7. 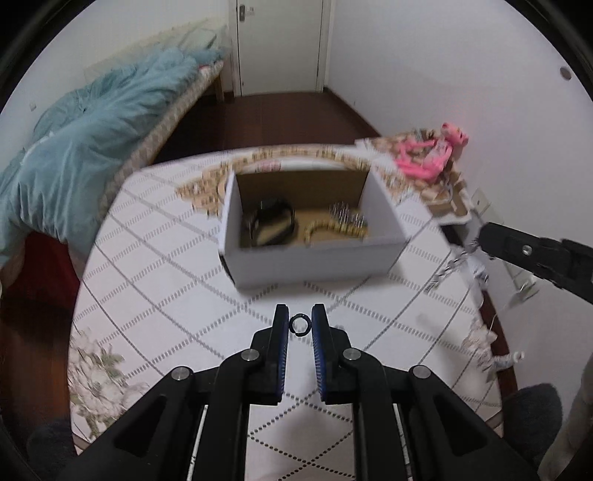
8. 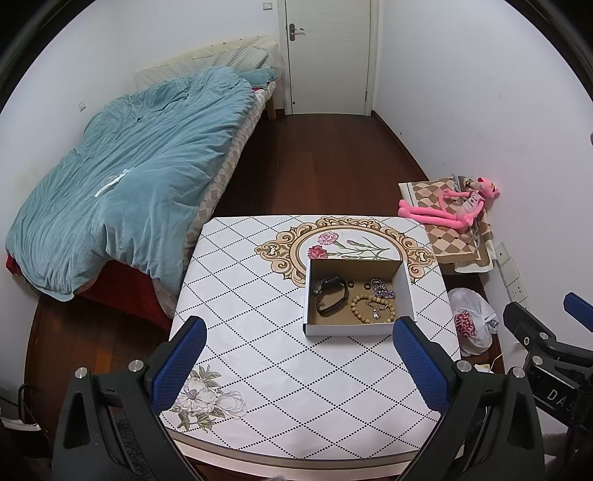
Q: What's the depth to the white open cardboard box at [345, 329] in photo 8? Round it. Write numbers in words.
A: Thirteen inches
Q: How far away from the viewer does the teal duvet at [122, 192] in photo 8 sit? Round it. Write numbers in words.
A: Fifteen inches
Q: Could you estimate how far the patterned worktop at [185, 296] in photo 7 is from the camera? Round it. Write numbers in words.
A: Nine inches
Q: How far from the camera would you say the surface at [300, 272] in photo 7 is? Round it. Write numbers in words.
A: Nine inches
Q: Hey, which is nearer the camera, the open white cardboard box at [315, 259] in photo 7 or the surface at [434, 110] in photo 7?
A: The open white cardboard box at [315, 259] in photo 7
